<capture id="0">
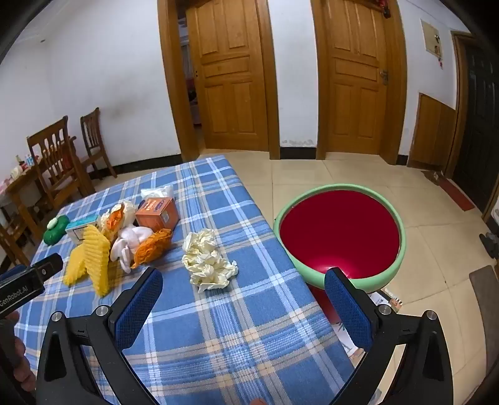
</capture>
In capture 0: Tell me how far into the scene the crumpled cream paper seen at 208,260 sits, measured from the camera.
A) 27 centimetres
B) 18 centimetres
B)

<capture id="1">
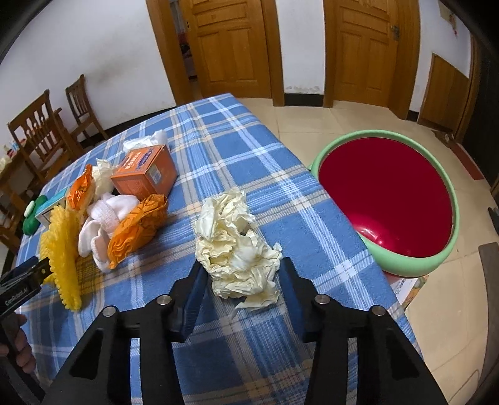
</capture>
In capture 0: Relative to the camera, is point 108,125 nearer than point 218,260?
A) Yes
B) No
B)

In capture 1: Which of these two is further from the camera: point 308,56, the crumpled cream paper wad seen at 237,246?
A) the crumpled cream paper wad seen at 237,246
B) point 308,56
B)

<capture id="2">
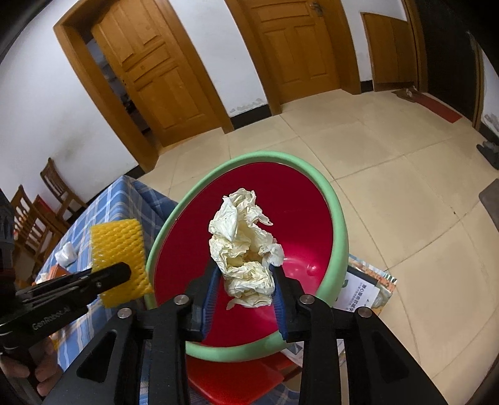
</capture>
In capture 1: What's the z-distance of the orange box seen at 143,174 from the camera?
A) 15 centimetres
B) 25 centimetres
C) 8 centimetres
A)

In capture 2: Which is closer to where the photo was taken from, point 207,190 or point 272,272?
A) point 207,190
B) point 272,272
B)

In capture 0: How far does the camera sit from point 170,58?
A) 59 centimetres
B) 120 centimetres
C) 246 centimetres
B)

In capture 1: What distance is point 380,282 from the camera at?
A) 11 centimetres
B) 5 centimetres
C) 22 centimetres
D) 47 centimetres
A)

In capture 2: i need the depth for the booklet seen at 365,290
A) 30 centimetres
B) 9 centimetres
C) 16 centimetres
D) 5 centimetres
A)

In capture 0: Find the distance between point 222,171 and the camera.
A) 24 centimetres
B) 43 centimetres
B)

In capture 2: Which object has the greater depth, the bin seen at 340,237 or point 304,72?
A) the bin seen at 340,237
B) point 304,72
B)

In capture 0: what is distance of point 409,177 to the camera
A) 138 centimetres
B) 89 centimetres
A)

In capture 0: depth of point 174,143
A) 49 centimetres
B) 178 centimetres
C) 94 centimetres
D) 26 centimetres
B)

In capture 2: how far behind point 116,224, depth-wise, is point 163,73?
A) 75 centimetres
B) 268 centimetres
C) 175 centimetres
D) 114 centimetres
D)

